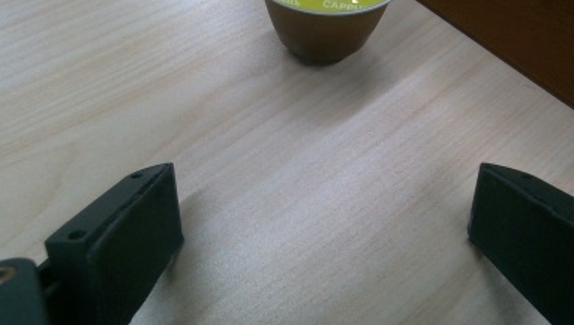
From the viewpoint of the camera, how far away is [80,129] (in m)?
0.122

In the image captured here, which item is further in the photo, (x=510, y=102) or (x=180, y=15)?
(x=180, y=15)

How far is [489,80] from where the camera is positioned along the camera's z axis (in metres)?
0.129

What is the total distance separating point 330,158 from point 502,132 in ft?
0.213

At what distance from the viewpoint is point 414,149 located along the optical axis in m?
0.116

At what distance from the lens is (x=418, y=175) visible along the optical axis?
0.367ft

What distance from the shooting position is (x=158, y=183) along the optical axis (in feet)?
0.258

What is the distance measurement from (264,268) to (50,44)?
133mm

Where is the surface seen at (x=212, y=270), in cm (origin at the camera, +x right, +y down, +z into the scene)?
(-2.3, 3.3, 10.0)

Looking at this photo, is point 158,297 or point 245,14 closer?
point 158,297

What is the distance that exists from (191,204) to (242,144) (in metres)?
0.027

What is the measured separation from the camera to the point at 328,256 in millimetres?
101

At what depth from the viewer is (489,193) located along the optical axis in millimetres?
81

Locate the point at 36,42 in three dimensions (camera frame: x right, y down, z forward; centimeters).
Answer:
(-10.8, -5.2, 14.0)

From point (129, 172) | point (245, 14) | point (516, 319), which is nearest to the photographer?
point (516, 319)

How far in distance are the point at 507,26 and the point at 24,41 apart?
0.200 m

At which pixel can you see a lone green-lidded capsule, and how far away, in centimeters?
(322, 15), 10.0 centimeters

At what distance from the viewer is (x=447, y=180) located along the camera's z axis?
0.364 ft
